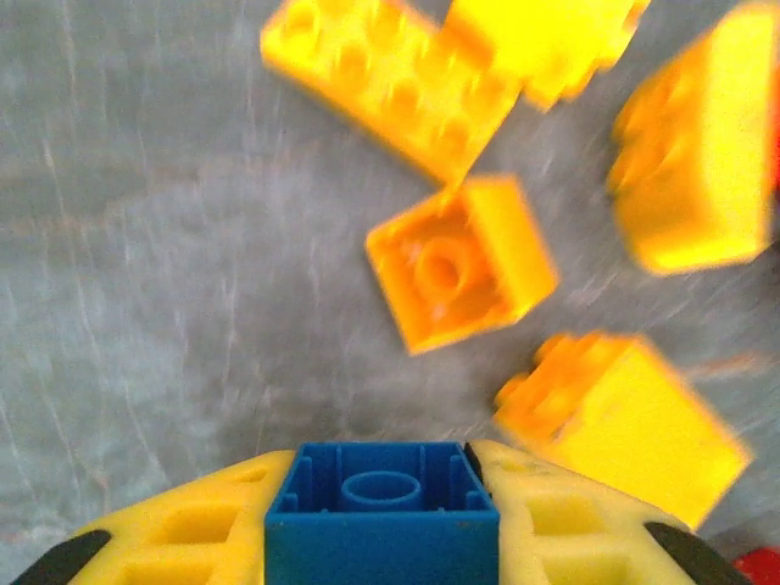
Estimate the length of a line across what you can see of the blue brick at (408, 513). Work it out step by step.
True span ≈ 3.1 cm
Opposite edges: (267, 513), (497, 513)
Apparent span = 497 - 267 = 230 px
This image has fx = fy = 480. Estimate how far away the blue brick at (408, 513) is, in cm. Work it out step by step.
Distance = focal length · true span / apparent span = 480 · 3.1 / 230 = 6.5 cm
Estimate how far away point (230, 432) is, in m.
0.12
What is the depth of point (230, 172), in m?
0.13
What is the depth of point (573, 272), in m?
0.14
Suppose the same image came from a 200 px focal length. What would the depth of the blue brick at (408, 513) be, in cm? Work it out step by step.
Distance = focal length · true span / apparent span = 200 · 3.1 / 230 = 2.7 cm
